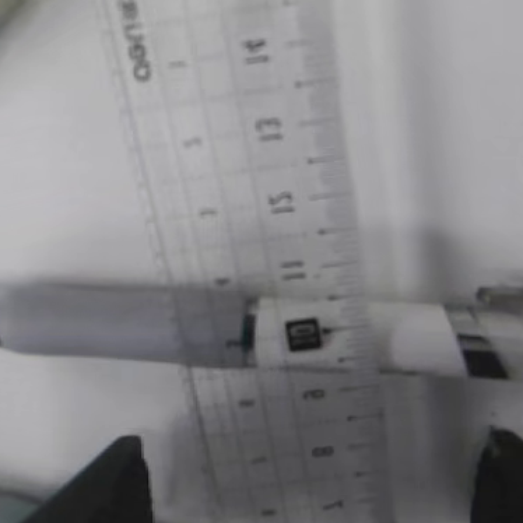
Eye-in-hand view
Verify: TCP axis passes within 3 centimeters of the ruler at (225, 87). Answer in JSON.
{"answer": false}

